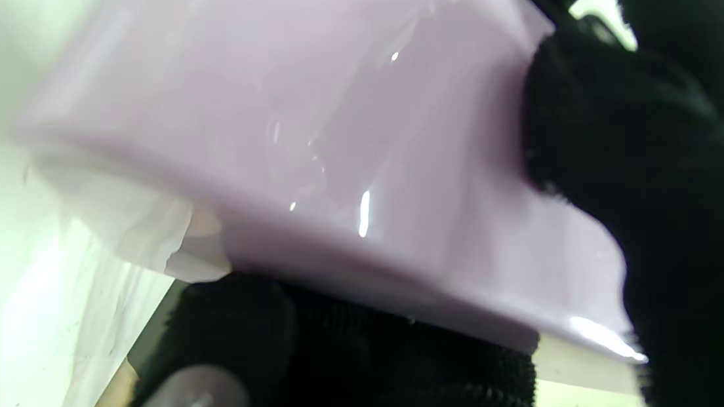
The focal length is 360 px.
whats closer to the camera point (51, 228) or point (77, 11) point (77, 11)
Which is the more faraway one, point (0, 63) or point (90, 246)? point (90, 246)
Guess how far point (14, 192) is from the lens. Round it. 18 cm
